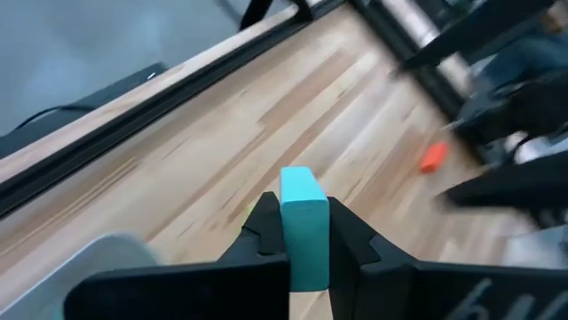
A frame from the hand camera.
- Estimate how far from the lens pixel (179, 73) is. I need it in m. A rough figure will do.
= 0.34
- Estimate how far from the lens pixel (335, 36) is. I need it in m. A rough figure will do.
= 0.50
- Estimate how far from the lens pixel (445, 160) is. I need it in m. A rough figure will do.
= 0.53
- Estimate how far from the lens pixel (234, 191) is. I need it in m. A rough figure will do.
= 0.34
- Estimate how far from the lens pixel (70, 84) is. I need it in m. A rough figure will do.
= 1.09
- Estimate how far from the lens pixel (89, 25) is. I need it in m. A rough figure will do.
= 1.19
